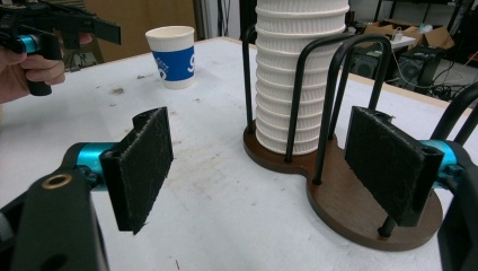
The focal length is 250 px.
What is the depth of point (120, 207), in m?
0.077
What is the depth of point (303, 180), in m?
0.241
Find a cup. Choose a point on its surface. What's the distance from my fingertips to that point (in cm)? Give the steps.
Where the fingertips would meet: at (258, 154), depth ≈ 11.2 cm
Cup: at (169, 38), depth ≈ 37.5 cm
Ahead = object depth − fingertip depth = 37.5 − 11.2 = 26.3 cm
Right of the fingertips ≈ -11.5 cm
Down from the fingertips ≈ -15.7 cm
Distance = √(ahead² + right² + down²) = √(26.3² + (-11.5)² + (-15.7)²) = 32.7 cm
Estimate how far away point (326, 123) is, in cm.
18.5
